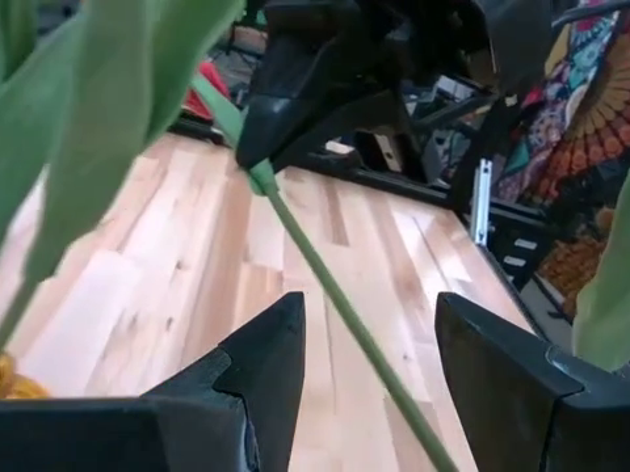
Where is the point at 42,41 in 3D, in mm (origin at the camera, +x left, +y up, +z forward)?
(73, 52, 117)

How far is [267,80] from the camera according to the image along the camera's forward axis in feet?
0.65

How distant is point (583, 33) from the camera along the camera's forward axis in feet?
8.22

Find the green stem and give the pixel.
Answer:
[341, 302]

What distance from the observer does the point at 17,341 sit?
29.5 centimetres

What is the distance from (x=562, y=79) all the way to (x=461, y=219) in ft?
8.04

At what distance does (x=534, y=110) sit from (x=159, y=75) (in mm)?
3177

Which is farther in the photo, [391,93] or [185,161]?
[185,161]

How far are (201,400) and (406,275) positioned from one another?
0.49 m

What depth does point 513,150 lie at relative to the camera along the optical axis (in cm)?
290.9

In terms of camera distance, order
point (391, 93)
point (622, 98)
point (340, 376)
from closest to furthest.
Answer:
1. point (391, 93)
2. point (340, 376)
3. point (622, 98)

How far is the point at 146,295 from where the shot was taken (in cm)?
36.8

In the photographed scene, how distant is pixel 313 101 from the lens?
0.623ft

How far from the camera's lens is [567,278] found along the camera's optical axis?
2.40 m

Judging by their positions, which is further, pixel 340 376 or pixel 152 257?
pixel 152 257

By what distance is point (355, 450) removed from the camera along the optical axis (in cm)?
30.4

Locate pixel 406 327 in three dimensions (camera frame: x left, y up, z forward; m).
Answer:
(-0.096, -0.096, 0.443)

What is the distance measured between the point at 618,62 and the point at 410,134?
2738mm
